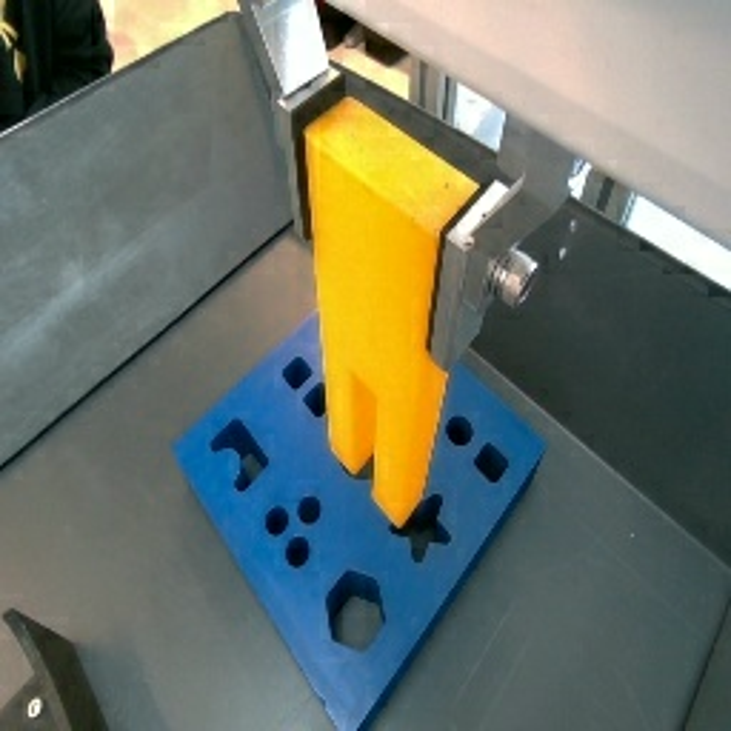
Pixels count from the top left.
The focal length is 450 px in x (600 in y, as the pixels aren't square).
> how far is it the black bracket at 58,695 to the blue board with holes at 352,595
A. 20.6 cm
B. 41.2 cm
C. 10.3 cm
A
